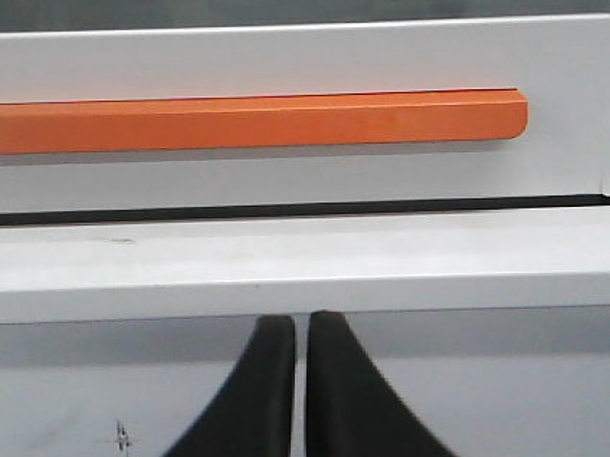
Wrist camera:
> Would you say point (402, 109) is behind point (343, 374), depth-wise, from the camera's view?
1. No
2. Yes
2. Yes
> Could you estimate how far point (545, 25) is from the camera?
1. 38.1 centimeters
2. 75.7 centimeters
1. 38.1 centimeters
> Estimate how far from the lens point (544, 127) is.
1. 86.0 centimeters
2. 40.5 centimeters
2. 40.5 centimeters
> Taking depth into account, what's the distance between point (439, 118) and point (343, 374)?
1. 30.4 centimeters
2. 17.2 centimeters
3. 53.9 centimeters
1. 30.4 centimeters
